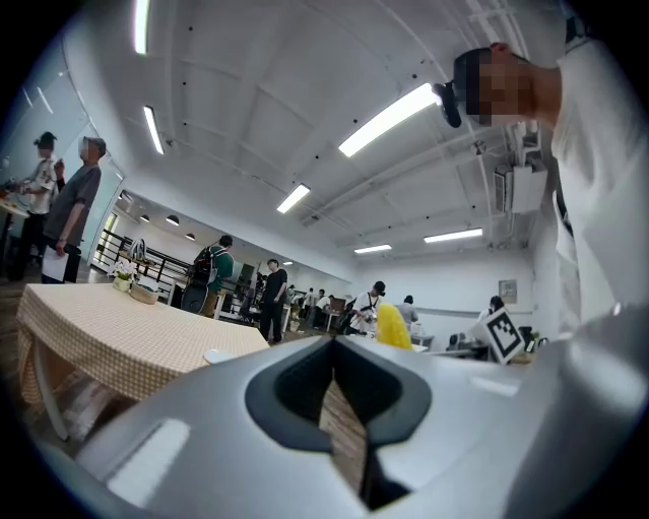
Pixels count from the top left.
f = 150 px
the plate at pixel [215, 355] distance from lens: 0.52 m
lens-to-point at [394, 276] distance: 4.59 m
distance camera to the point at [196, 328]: 0.70 m
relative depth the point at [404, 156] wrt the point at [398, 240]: -2.10 m
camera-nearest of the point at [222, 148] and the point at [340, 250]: the point at [222, 148]
